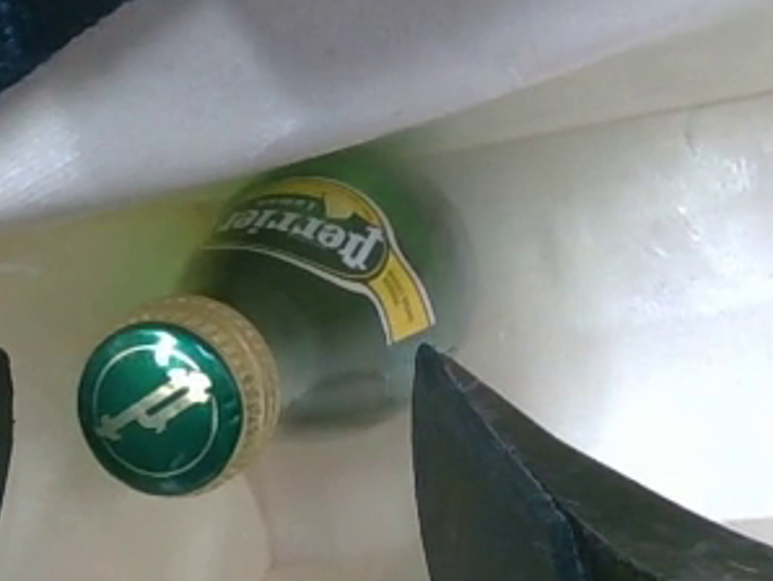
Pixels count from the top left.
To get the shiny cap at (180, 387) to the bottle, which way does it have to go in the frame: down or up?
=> up
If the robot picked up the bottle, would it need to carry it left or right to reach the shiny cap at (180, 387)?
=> left
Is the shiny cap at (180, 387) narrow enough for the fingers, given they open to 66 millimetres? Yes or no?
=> yes
